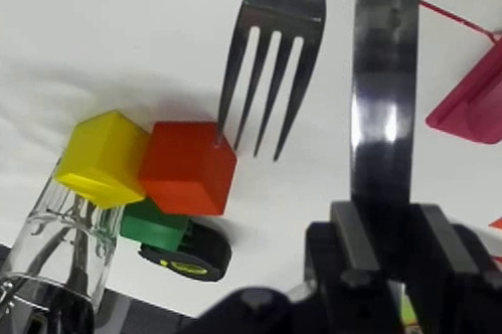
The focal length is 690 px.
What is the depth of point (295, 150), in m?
0.489
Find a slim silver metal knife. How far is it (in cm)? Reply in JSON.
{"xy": [386, 35], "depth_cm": 16.1}
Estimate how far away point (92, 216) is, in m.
0.523
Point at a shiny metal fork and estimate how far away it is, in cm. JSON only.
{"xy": [283, 0], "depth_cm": 19.8}
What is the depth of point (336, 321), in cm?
11.4
